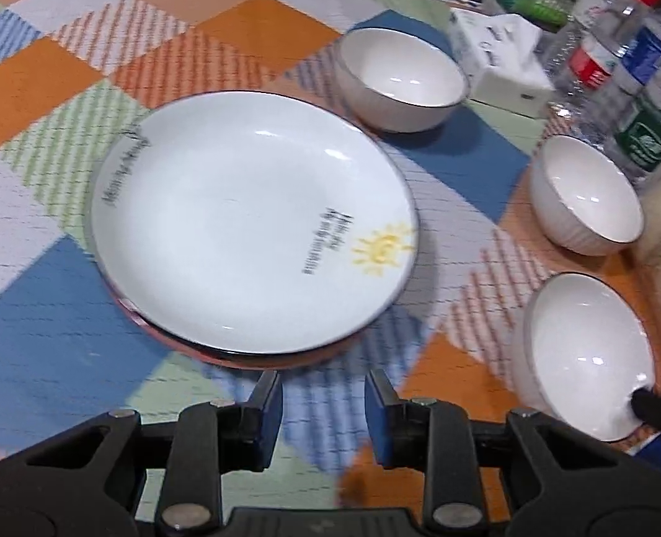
Which of these two is further from the camera: point (286, 422), point (366, 30)? Point (366, 30).
How far back from the lens is point (257, 314)? In centimeters, please. Roughly is fine. Approximately 27 centimetres.
Need the farther of point (543, 479) and point (20, 259) from the camera. Point (20, 259).
For the log: distance between point (366, 30) and point (340, 73)? In centimeters, please. Roughly is fine. Approximately 7 centimetres.
50 centimetres — is point (340, 73) closer than that to the camera? (yes/no) Yes.
